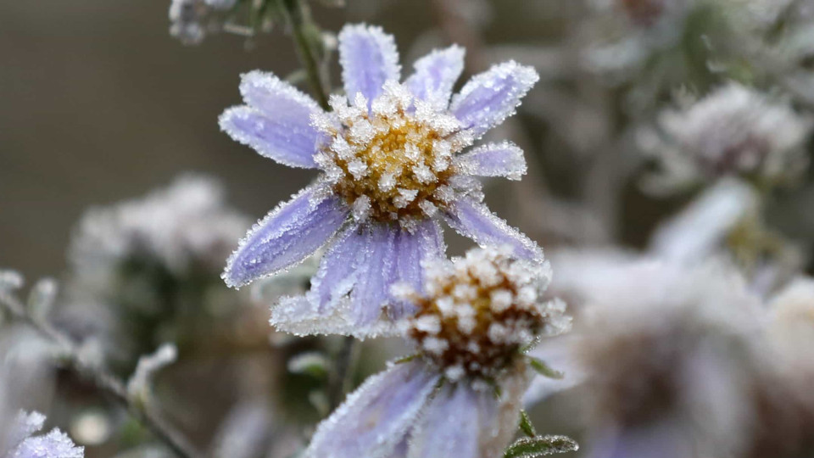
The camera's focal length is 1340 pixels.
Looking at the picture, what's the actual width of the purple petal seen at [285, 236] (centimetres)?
0.5 centimetres
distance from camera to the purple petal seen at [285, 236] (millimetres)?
106 millimetres
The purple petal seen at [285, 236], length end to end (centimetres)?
1.1 centimetres
